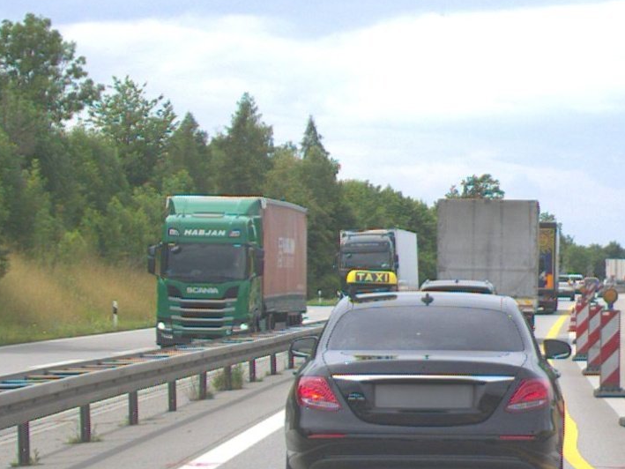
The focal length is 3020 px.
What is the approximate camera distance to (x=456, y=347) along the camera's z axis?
60.0 feet

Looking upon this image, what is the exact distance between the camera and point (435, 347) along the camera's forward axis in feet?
60.1

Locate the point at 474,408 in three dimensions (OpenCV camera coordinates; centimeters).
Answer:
(99, 106, 1845)

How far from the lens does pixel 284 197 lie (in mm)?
80045

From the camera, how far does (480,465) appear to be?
59.7 feet

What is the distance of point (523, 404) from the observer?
1815 centimetres

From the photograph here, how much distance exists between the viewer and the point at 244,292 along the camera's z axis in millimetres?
78099

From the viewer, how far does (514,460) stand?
18.1 meters

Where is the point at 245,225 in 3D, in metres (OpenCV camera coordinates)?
(-1.72, -0.23, 78.20)

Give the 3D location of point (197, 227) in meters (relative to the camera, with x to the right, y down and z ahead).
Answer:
(-2.98, -0.16, 78.50)

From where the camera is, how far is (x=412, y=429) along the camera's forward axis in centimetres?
1821

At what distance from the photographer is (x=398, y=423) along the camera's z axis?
18285 millimetres
